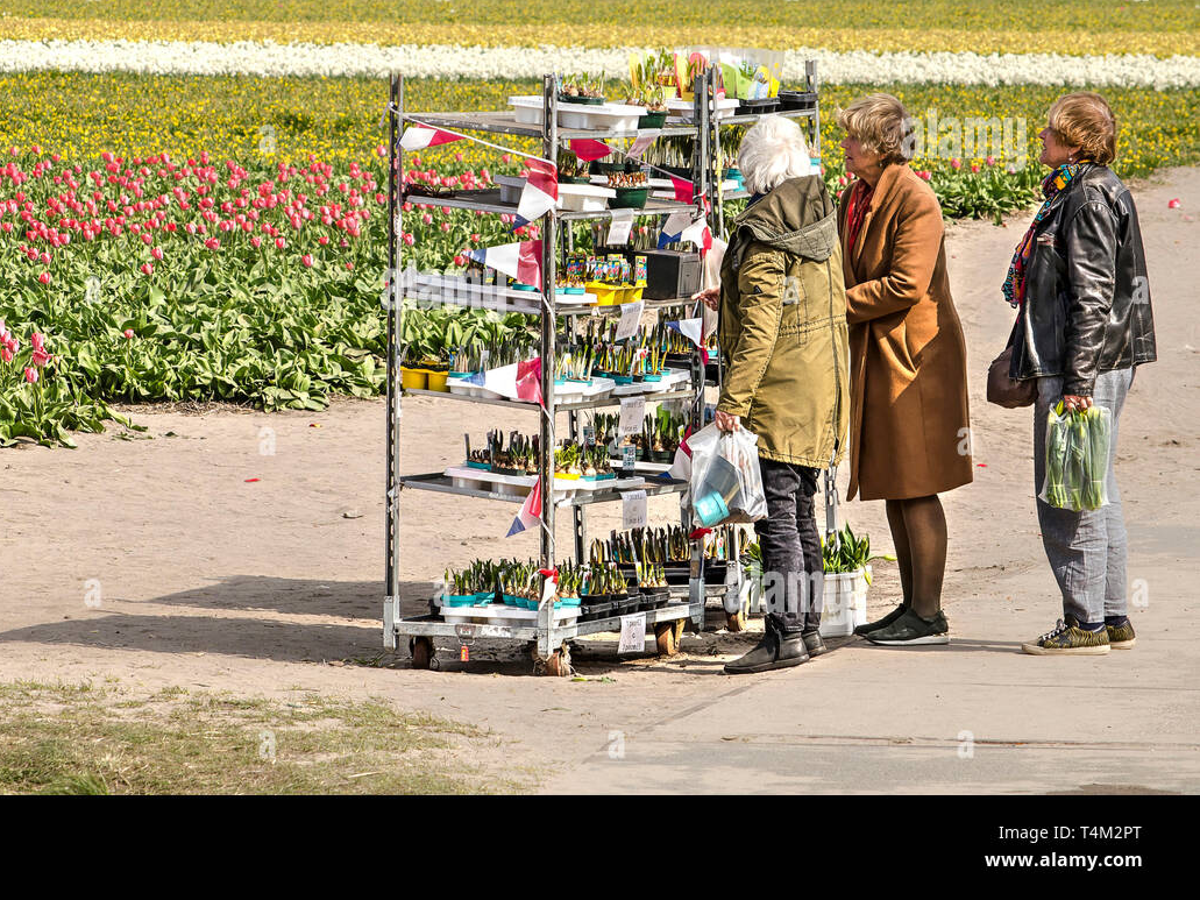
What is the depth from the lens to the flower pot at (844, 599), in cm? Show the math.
Opposite edges: (847, 572), (844, 637)
Actual span across the view ≈ 26.1 cm
Span in the image = √((847 − 844)² + (637 − 572)²) = 65 px
Focal length ≈ 4090 px
Distance from the camera = focal length × actual span ÷ span in the image = 4090 × 26.1 ÷ 65 = 1642.3 cm
